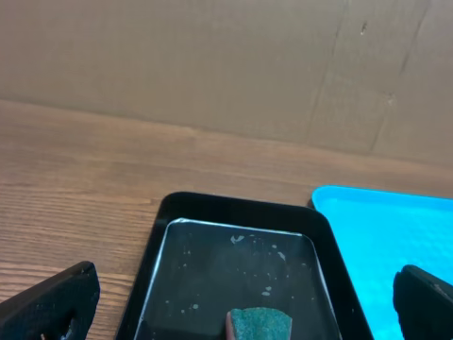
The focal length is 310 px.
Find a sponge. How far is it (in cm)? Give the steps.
Location: (260, 324)
Opposite edges: (227, 323), (291, 323)
Size in pixels = 291 - 227 = 64 px
Real size ~ 5.0 cm
Distance from the camera = focal length * real size / size in pixels = 310 * 5.0 / 64 = 24.2 cm
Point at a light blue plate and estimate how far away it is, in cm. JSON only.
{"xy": [395, 229], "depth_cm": 42.3}
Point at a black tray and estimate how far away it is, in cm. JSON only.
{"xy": [218, 267], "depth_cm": 31.2}
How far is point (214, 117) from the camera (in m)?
0.598
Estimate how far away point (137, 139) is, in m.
0.523
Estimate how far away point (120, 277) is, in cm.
28.6
